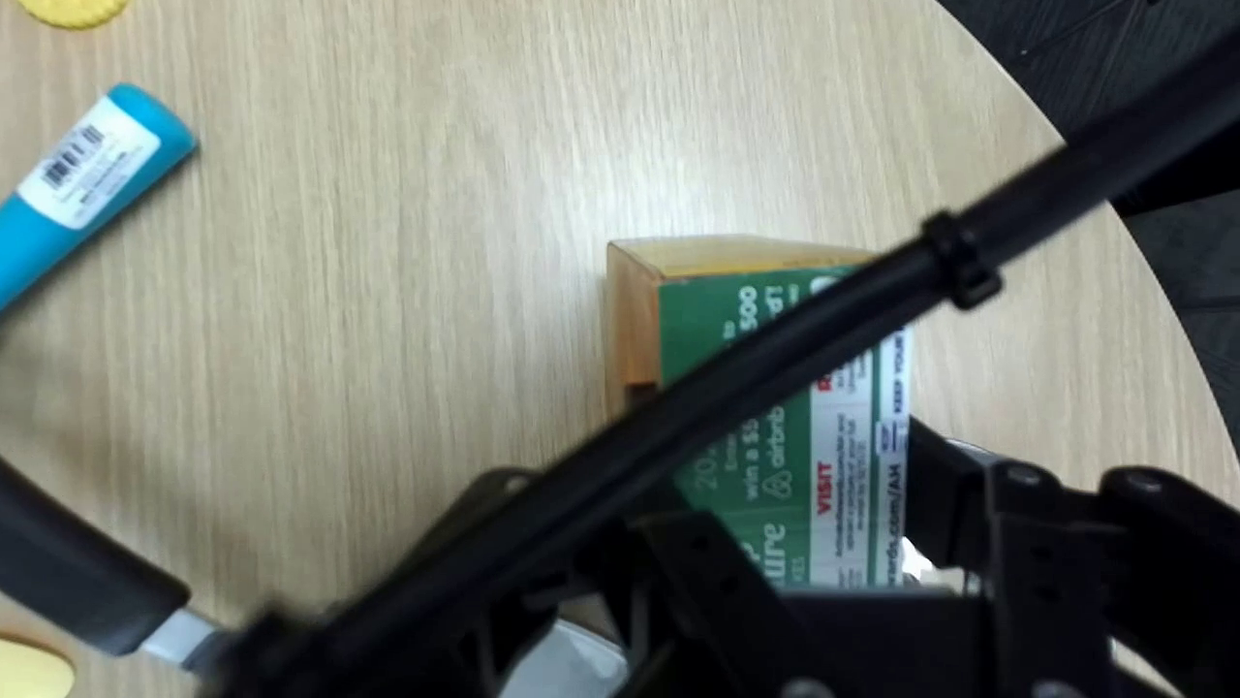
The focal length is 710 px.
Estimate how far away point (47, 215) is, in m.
0.247
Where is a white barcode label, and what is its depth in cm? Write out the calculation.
Pixel: (79, 177)
Edges: (44, 215), (134, 119)
Apparent size = √((134 - 44)² + (215 - 119)²) = 132 px
Physical size ≈ 4.5 cm
Distance = focal length · physical size / apparent size = 710 · 4.5 / 132 = 24.2 cm
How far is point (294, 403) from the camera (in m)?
0.281
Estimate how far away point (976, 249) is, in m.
0.090
